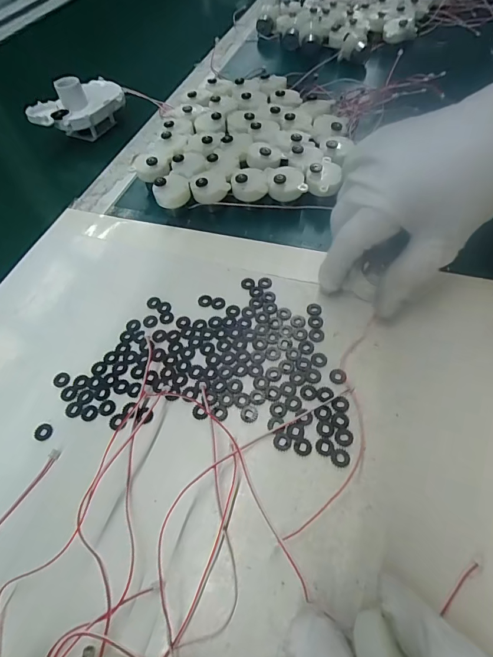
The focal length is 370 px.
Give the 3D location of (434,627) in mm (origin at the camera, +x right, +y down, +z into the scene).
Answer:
(76, 120, 147)

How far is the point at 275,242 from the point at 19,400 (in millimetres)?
227

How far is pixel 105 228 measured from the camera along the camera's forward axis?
0.336 metres

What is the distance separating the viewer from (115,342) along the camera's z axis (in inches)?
10.46

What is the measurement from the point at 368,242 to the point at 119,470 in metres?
0.205

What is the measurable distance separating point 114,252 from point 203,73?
349mm

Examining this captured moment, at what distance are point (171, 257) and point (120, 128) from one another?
0.257 meters

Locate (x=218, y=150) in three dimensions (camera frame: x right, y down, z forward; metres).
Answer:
(-0.027, -0.172, 0.352)

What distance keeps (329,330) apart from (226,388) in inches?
3.30

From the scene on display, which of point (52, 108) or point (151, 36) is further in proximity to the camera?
point (151, 36)

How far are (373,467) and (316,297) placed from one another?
0.125m

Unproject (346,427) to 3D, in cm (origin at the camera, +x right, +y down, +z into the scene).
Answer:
(6.0, 6.0, 22.1)

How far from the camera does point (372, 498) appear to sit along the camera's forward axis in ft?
0.646

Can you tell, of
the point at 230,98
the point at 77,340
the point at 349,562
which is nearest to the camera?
the point at 349,562

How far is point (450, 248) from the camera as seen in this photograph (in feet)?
0.726

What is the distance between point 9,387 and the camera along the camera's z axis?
253mm

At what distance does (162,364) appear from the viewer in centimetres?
25.4

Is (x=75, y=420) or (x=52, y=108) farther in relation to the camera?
(x=52, y=108)

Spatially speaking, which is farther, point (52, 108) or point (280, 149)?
point (52, 108)

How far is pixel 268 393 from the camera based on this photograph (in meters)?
0.236

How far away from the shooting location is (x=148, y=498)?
206mm

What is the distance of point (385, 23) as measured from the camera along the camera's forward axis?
0.482m

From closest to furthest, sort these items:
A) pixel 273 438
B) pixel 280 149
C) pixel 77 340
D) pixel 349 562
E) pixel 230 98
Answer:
pixel 349 562 < pixel 273 438 < pixel 77 340 < pixel 280 149 < pixel 230 98
